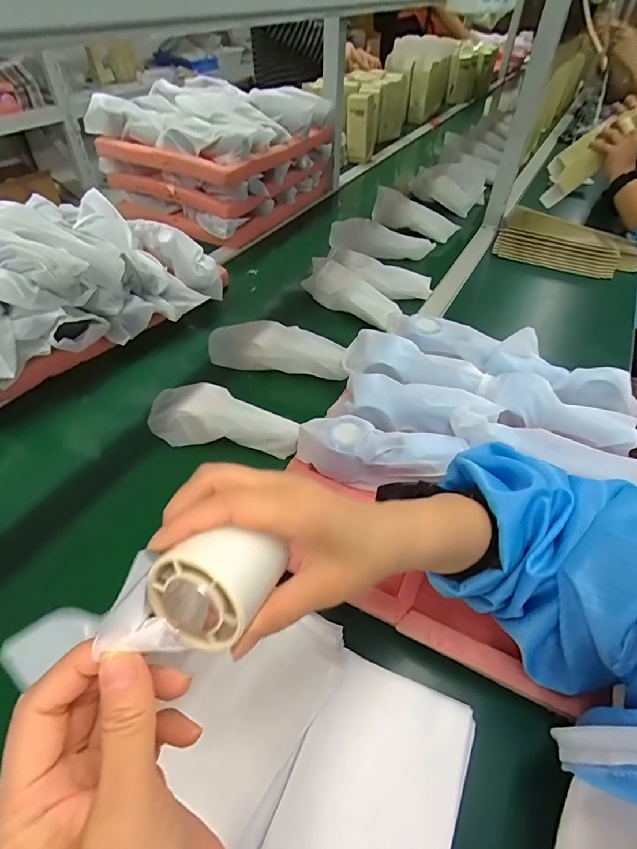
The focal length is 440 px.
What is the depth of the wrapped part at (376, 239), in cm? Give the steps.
Opposite edges: (330, 227), (429, 253)
Real span ≈ 21.1 cm
Span in pixels = √((429 - 330)² + (253 - 227)²) = 102 px
Depth = focal length × real span / span in pixels = 440 × 21.1 / 102 = 91.0 cm
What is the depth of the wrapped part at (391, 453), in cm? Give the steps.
Opposite edges: (297, 439), (446, 469)
Real span ≈ 16.8 cm
Span in pixels = √((446 - 297)² + (469 - 439)²) = 152 px
Depth = focal length × real span / span in pixels = 440 × 16.8 / 152 = 48.6 cm
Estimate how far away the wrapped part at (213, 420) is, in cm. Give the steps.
Opposite edges: (150, 410), (299, 427)
Real span ≈ 18.5 cm
Span in pixels = √((299 - 150)² + (427 - 410)²) = 150 px
Depth = focal length × real span / span in pixels = 440 × 18.5 / 150 = 54.3 cm
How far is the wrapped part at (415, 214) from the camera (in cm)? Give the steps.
Opposite edges: (378, 187), (457, 231)
Real span ≈ 20.4 cm
Span in pixels = √((457 - 378)² + (231 - 187)²) = 90 px
Depth = focal length × real span / span in pixels = 440 × 20.4 / 90 = 99.7 cm
